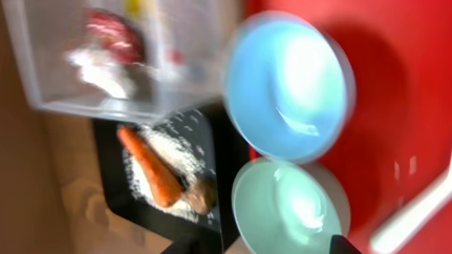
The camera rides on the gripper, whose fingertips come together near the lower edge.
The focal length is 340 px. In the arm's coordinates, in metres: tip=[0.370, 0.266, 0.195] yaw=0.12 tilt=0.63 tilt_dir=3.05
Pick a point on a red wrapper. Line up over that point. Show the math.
Red wrapper: pixel (109, 30)
Where the gripper would land: (422, 105)
Gap right in the image ~ -0.399 m
Gap up in the image ~ 0.044 m
Image right, in the arm's axes = (cos(yaw), sin(yaw)) = (cos(0.12), sin(0.12)) = (0.993, 0.120)
Image up, in the arm's axes = (-sin(yaw), cos(yaw)) = (-0.120, 0.993)
Move = gap right * image right + gap up * image up = -0.399 * (0.993, 0.120) + 0.044 * (-0.120, 0.993) = (-0.401, -0.004) m
Goal = tip + move = (0.370, 0.266) + (-0.401, -0.004) = (-0.031, 0.262) m
Distance to move = sqrt((-0.401)**2 + (-0.004)**2) = 0.401 m
Lined up before the move (within 0.02 m)? 0.401 >= 0.02, so no
